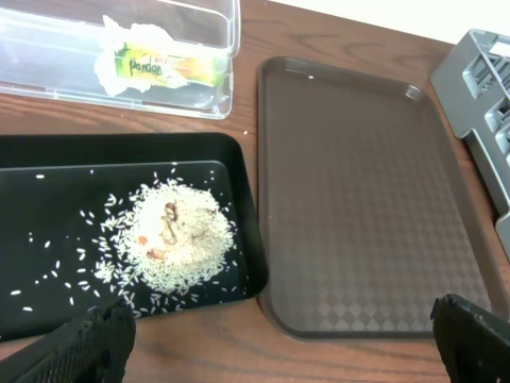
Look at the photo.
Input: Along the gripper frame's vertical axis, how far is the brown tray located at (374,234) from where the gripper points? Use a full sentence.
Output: For the arm to point straight at the brown tray located at (374,234), its up/down shift in the gripper's own frame is 0.160 meters down.
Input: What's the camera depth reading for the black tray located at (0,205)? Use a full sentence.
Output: The black tray located at (0,205) lies at roughly 0.327 meters from the camera.
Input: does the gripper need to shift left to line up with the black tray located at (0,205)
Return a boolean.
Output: True
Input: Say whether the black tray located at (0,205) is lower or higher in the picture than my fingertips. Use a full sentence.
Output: The black tray located at (0,205) is higher in the picture.
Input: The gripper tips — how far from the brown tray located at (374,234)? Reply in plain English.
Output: Distance from the fingertips to the brown tray located at (374,234): 0.347 meters.
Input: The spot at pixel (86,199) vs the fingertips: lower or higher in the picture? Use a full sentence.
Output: The spot at pixel (86,199) is higher in the picture.
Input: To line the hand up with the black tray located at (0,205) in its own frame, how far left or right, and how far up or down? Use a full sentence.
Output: To line the gripper up with the black tray located at (0,205) in its own frame, it should move 0.268 meters to the left and 0.083 meters down.
